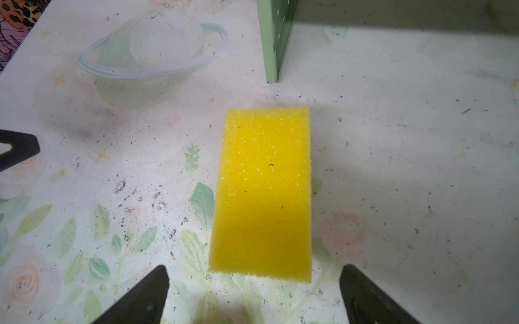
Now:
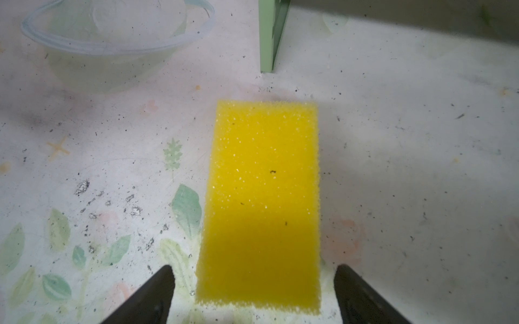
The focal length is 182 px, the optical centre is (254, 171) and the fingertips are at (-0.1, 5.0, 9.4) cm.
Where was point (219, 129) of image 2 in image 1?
[228, 132]
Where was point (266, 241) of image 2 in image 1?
[265, 220]
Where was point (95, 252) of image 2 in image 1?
[129, 240]
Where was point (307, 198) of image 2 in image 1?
[300, 186]
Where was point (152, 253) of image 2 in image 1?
[174, 242]
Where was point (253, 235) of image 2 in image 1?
[254, 215]
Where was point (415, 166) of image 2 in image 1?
[419, 161]
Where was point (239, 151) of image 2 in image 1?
[243, 149]
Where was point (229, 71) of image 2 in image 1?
[239, 83]
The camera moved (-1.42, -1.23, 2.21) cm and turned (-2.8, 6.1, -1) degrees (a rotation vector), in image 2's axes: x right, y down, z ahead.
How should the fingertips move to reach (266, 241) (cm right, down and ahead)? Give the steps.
In image 1: (265, 220)
Lens distortion: small
Corrected for the turn = (265, 220) rotated by (2.8, -6.1, 1) degrees = (245, 211)
Shift in y = 211 - 241 = -30 px
Pixels from centre = 211 - 171 = 40 px
Depth = (focal length * move down - pixels from centre * move ahead) / shift = (182 * (-1.23) - 40 * 2.21) / (-30) = (-223.86 - 88.4) / (-30) = -312.26 / (-30) = 10.4 cm
Right of the camera: about 0.7 cm
Down from the camera: about 3.7 cm
From the fingertips = (right, down, depth) - fingertips = (0.7, 3.7, 10.4) - (-0.1, 5.0, 9.4) = (0.8, -1.3, 1.0) cm
Would closing now pinch that exact spot? maybe
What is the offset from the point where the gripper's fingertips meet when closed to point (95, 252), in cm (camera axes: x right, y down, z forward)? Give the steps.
In image 1: (129, 240)
Lens distortion: small
Corrected for the turn = (129, 240) rotated by (2.8, -6.1, 1) degrees = (100, 233)
Shift in y = 233 - 252 = -19 px
Pixels from centre = 233 - 171 = 62 px
Depth = (focal length * move down - pixels from centre * move ahead) / shift = (182 * (-1.23) - 62 * 2.21) / (-19) = (-223.86 - 137.02) / (-19) = -360.88 / (-19) = 19.0 cm
Right of the camera: about -16.6 cm
Down from the camera: about 7.9 cm
From the fingertips = (right, down, depth) - fingertips = (-16.6, 7.9, 19.0) - (-0.1, 5.0, 9.4) = (-16.5, 2.9, 9.6) cm
Would closing now pinch that exact spot? no
